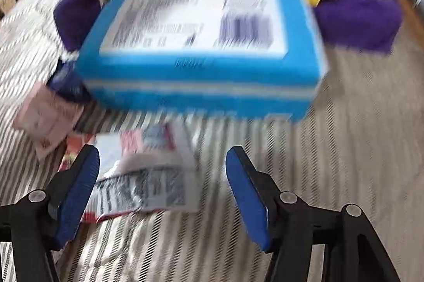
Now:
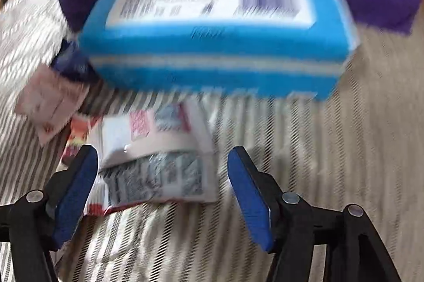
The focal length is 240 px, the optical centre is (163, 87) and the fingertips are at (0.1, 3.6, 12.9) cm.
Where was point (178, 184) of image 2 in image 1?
[163, 196]
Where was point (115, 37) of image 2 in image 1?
[108, 64]
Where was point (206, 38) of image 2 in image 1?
[188, 68]
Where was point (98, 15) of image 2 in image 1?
[92, 41]
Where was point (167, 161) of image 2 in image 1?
[153, 175]
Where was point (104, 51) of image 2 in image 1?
[97, 75]
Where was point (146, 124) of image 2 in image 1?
[134, 142]
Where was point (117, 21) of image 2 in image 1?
[109, 50]
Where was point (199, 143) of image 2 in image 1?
[183, 160]
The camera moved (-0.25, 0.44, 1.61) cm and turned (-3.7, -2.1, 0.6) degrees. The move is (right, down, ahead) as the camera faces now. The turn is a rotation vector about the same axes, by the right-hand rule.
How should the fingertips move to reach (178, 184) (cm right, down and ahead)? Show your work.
In image 1: (163, 196)
Lens distortion: small
Without the rotation = (163, 196) rotated by (3.7, 2.1, -0.6) degrees = (173, 178)
Parallax in y = 178 - 184 = -6 px, too small to triangulate
Depth by eye ≈ 11.2 cm
Right of the camera ≈ 0.8 cm
Down from the camera ≈ 4.8 cm
From the fingertips = (right, down, depth) - fingertips = (0.8, 4.8, 11.2) - (0.1, 3.6, 12.9) = (0.7, 1.2, -1.7) cm
Between the fingers? yes
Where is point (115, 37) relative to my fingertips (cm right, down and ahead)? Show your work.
In image 1: (108, 64)
Lens distortion: small
Without the rotation = (108, 64) rotated by (3.7, 2.1, -0.6) degrees = (116, 49)
Parallax in y = 49 - 37 = 12 px
Pixels from centre = 49 - 87 = -38 px
Depth = (focal length * move down - pixels from centre * move ahead) / parallax = (240 * 0.44 - (-38) * 1.61) / 12 = (105.6 - (-61.18)) / 12 = 166.78 / 12 = 13.9 cm
Right of the camera = (x - centre x) * depth / focal length = (115 - 163) * 13.9 / 240 = -2.8 cm
Down from the camera = (y - centre y) * depth / focal length = (37 - 87) * 13.9 / 240 = -2.9 cm
From the fingertips = (right, down, depth) - fingertips = (-2.8, -2.9, 13.9) - (0.1, 3.6, 12.9) = (-2.9, -6.5, 1.0) cm
Between the fingers? no
